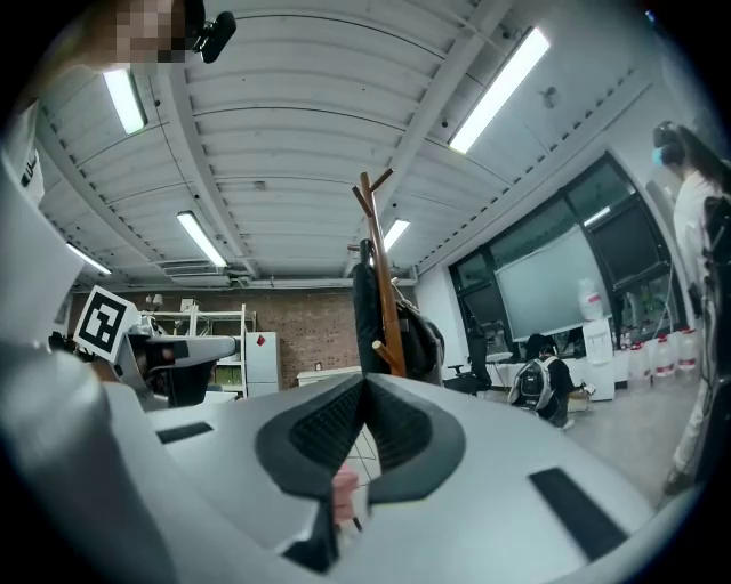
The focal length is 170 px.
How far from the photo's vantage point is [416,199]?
200.8 cm

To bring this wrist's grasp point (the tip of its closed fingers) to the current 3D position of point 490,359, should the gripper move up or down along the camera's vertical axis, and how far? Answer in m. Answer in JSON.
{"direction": "down", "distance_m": 0.925}

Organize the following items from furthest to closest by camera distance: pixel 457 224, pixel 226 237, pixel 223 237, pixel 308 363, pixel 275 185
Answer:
pixel 308 363 > pixel 457 224 > pixel 223 237 > pixel 226 237 > pixel 275 185

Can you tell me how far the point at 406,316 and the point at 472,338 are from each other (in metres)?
2.11

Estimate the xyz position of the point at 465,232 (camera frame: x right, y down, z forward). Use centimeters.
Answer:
(168.1, -97.9, 264.7)

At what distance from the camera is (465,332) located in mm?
3013

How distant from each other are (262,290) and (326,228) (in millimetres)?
1973

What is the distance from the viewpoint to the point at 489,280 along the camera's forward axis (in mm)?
2637

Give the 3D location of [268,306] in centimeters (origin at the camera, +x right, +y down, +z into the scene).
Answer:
(-193.3, 33.6, 314.2)

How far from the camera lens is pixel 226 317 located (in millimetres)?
2532

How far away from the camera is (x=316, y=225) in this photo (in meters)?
2.28

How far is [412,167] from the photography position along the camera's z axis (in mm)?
1565

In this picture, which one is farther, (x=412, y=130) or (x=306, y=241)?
(x=306, y=241)

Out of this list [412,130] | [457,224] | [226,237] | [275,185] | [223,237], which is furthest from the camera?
[457,224]

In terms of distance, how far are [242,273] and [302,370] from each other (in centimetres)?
211.7

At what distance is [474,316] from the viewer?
3.01 metres

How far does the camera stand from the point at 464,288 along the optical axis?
3193 millimetres

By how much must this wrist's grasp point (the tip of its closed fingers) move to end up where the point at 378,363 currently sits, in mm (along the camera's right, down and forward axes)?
(31, 100, 233)

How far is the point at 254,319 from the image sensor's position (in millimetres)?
2886

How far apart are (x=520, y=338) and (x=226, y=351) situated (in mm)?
3282

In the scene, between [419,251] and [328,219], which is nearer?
[328,219]

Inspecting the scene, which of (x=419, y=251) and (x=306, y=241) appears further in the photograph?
(x=419, y=251)

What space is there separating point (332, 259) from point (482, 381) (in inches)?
115.21

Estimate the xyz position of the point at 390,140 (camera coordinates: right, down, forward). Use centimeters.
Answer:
(20.9, -134.8, 127.8)

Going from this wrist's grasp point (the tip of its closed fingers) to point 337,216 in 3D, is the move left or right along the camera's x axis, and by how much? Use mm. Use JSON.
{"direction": "left", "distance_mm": 383}

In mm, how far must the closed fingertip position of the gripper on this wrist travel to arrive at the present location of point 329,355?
3388

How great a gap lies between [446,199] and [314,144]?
1709mm
